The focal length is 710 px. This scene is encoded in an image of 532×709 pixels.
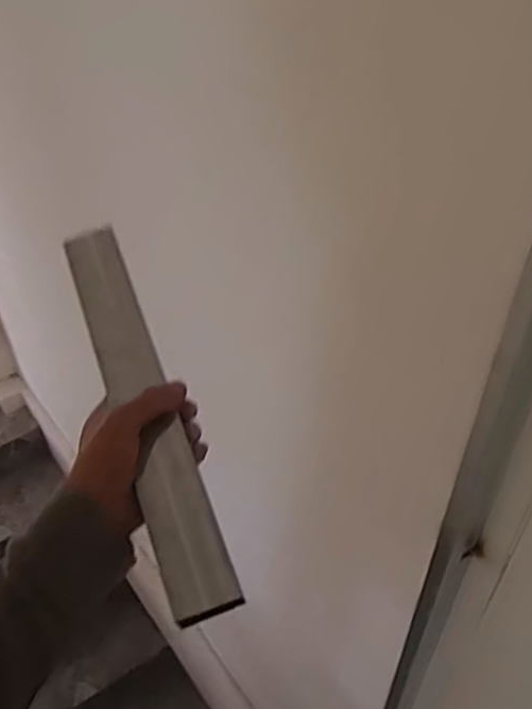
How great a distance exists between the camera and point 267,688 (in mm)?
2103

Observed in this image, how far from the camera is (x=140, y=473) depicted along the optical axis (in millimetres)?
542

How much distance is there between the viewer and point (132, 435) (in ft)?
1.755

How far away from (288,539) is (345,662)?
38.0 centimetres

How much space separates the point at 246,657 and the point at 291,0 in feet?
6.168

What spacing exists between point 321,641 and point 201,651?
44.6cm

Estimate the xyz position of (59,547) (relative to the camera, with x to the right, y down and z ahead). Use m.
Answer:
(-0.149, 0.140, 0.509)

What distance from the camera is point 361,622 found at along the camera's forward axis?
6.368ft

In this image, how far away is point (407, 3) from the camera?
779 mm

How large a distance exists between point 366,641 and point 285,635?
252 mm

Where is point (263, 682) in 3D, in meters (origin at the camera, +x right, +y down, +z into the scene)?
(-0.007, 0.989, 2.109)

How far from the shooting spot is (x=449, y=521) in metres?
0.781

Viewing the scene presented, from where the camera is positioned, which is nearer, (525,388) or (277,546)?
(525,388)

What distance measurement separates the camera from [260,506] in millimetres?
1999

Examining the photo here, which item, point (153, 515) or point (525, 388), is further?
point (525, 388)

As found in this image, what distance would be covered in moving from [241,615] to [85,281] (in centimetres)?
169.2

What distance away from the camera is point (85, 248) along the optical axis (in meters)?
0.644

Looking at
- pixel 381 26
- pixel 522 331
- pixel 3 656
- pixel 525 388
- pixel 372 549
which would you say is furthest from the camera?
pixel 372 549

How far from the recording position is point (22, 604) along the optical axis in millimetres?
493

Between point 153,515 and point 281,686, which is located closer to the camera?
point 153,515

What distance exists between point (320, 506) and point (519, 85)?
134.7 cm

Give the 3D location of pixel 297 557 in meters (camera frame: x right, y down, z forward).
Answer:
(0.090, 0.576, 2.001)

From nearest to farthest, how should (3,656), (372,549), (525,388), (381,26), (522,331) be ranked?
(3,656), (522,331), (525,388), (381,26), (372,549)
